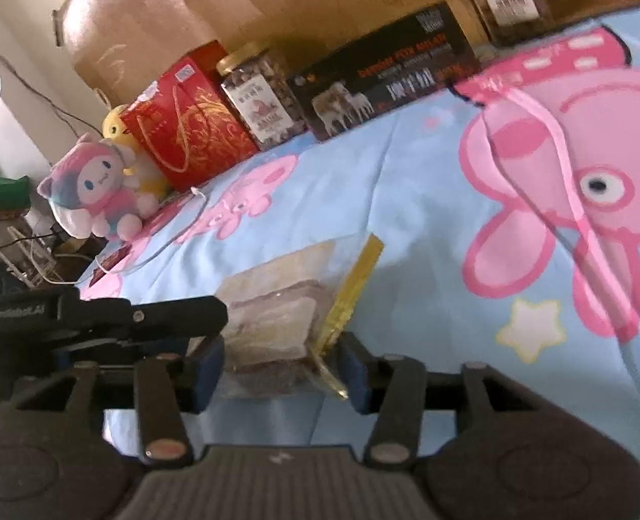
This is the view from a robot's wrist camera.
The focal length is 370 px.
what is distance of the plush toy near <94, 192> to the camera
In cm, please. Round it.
54
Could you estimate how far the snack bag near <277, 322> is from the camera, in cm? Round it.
14
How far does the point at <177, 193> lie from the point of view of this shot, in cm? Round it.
68
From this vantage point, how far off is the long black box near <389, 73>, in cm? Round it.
34
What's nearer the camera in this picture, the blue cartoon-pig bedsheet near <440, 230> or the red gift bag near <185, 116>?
blue cartoon-pig bedsheet
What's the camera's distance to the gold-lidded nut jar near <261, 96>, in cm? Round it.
48
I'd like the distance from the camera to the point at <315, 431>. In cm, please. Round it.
14
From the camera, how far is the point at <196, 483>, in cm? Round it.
5
